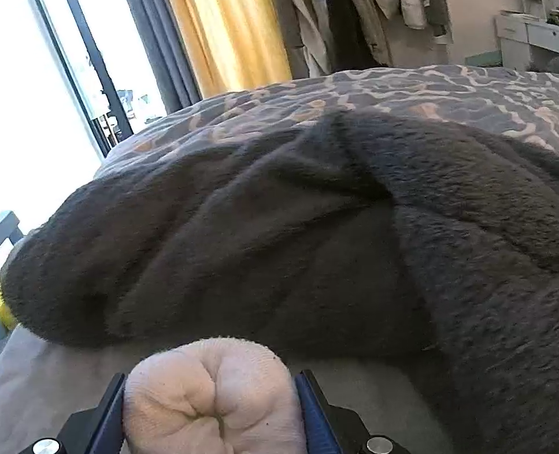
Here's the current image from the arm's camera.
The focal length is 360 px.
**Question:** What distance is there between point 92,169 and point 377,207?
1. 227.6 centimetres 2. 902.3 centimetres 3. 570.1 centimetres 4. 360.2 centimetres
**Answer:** 1

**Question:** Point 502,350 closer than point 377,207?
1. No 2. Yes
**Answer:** 2

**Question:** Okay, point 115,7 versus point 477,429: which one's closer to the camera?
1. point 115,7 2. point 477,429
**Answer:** 2

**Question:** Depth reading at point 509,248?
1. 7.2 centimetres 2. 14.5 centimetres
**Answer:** 2

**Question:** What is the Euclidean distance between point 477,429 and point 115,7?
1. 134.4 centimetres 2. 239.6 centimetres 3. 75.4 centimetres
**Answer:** 2

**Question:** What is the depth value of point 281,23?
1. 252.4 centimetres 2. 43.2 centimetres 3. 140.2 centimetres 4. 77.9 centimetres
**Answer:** 3

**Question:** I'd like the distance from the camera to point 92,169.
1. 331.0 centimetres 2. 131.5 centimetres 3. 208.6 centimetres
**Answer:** 3

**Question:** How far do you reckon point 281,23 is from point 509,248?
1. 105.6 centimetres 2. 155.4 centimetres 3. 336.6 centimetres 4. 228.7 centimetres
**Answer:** 2

